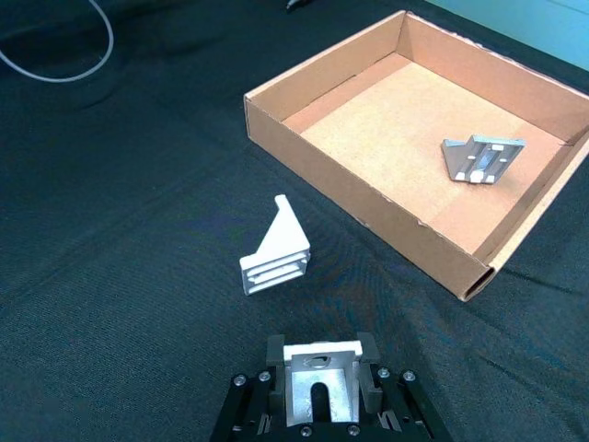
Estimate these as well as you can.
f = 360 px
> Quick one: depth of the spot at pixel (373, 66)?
35.8 cm
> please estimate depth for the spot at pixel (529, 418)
18.5 cm
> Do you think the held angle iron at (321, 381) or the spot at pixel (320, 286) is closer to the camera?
The held angle iron at (321, 381)
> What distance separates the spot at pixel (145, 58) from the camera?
35.1 cm
